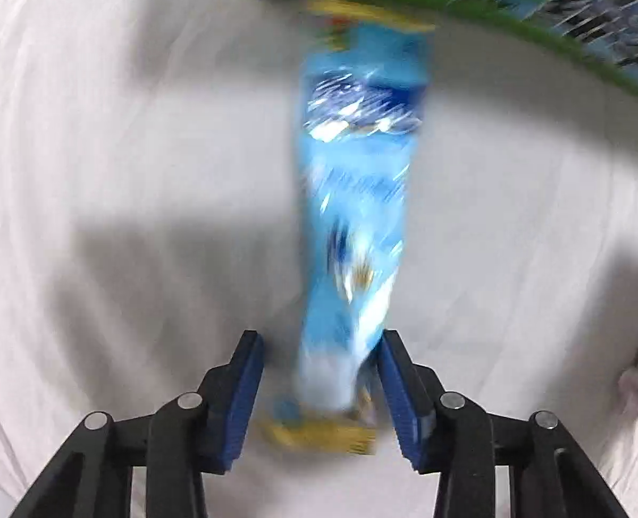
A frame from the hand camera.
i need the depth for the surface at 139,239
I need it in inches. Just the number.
5.0
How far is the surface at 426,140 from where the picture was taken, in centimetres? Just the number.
11.6
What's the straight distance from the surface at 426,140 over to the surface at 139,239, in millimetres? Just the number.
127
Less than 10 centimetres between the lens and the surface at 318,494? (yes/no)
No
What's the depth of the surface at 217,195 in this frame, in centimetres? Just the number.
12.3
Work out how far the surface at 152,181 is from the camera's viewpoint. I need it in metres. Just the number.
0.122
